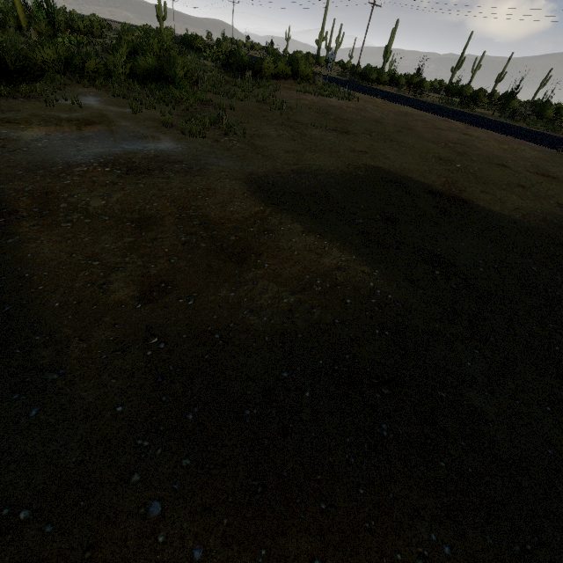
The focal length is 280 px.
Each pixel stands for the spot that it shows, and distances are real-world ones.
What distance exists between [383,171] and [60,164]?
893 cm

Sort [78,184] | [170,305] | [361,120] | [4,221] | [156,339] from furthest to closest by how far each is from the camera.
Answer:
[361,120] → [78,184] → [4,221] → [170,305] → [156,339]

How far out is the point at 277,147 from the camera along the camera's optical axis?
9.81 m

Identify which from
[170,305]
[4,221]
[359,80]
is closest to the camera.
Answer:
[170,305]

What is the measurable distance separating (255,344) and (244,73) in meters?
26.4

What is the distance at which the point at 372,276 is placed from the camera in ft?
14.9

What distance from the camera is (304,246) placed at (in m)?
4.94

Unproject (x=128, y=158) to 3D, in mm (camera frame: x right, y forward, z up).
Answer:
(-3846, 7094, 3092)

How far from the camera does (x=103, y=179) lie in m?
6.04

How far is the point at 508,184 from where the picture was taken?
390 inches

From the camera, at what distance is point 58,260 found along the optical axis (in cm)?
395

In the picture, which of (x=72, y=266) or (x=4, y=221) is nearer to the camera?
(x=72, y=266)

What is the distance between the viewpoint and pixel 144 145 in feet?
26.6

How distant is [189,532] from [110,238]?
4.08m

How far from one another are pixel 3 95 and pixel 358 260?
14.0 m

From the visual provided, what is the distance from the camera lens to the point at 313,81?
79.1ft

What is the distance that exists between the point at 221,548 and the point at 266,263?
332 centimetres

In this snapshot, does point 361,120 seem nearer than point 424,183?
No

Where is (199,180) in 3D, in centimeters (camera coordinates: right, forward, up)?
(-190, 652, 233)

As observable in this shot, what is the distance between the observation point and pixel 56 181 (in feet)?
18.6

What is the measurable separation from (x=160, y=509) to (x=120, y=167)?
689 cm

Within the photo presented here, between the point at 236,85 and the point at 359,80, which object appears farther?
the point at 359,80

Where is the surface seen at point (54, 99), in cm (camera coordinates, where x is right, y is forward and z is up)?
(-885, 1096, 707)
